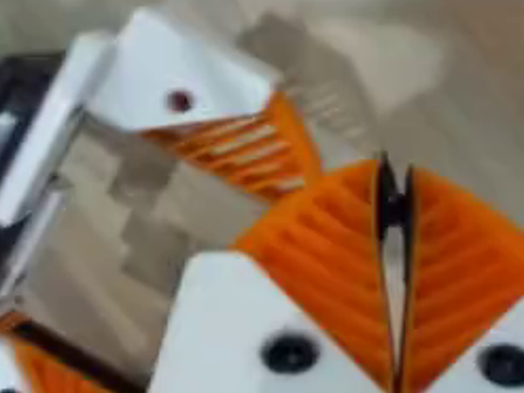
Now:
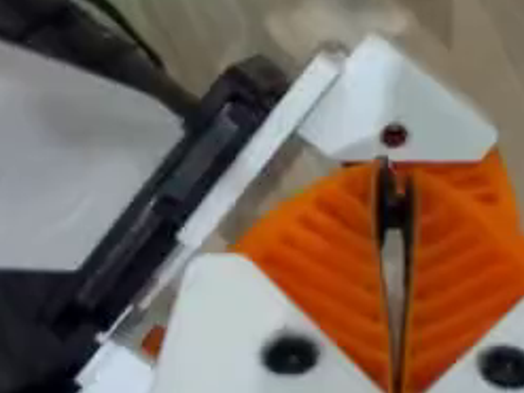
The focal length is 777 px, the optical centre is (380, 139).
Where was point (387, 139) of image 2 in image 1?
[172, 104]
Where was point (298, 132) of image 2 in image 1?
[84, 108]
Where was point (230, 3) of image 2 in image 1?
[92, 18]
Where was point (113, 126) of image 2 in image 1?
out of view
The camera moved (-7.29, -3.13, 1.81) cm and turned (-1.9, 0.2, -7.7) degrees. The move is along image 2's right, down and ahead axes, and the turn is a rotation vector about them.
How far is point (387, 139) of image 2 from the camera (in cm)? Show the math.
Same point in image 1: (172, 104)
Lens distortion: small
With the camera's turn undone = (172, 104) rotated by (1.9, -0.2, 7.7) degrees = (177, 50)
Disparity in x = 177 − 387 = -210 px
Pixels from centre = 177 − 380 = -203 px
Depth = (focal length × move right − pixels from centre × move ahead) ÷ disparity = (777 × (-7.29) − (-203) × 1.81) ÷ (-210) = (-5664.33 − (-367.43)) ÷ (-210) = -5296.9 ÷ (-210) = 25.2 cm
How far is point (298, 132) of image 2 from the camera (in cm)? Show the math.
Same point in image 1: (84, 108)
Lens distortion: small
With the camera's turn undone = (84, 108) rotated by (1.9, -0.2, 7.7) degrees = (89, 42)
Disparity in x = 89 − 298 = -209 px
Pixels from centre = 89 − 380 = -291 px
Depth = (focal length × move right − pixels from centre × move ahead) ÷ disparity = (777 × (-7.29) − (-291) × 1.81) ÷ (-209) = (-5664.33 − (-526.71)) ÷ (-209) = -5137.62 ÷ (-209) = 24.6 cm
